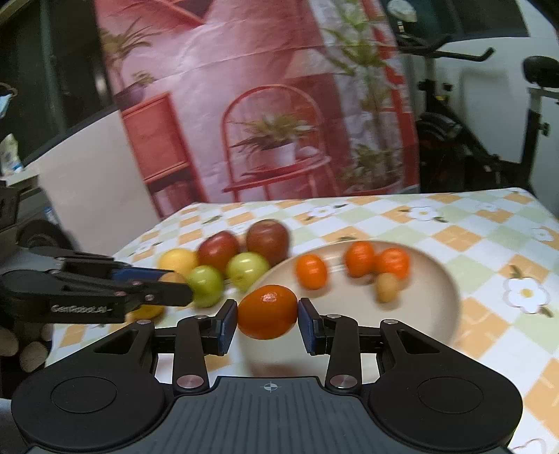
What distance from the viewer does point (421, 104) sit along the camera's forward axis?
3.409 feet

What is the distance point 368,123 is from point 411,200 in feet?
2.582

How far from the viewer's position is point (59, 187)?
103.5 cm

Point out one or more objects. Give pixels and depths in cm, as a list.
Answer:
- orange tangerine (267, 312): 13.5 cm
- plate (443, 279): 19.4 cm

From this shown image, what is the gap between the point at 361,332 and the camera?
0.088 m

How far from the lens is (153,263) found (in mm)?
457

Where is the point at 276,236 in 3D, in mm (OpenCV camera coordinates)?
(9, -9, 314)

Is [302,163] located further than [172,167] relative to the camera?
Yes

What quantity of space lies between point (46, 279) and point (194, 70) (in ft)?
3.100

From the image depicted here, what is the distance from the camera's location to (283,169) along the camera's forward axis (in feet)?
3.336

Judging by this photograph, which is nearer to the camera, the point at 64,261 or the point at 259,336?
the point at 259,336

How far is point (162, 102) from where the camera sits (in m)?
0.795

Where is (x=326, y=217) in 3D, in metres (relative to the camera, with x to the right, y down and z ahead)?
(0.100, -0.046, 0.440)

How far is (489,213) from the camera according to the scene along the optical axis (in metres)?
0.293

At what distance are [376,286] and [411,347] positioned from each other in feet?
0.507

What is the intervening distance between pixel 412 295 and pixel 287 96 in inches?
36.43

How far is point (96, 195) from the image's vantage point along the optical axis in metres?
1.123

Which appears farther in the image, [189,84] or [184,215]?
[189,84]
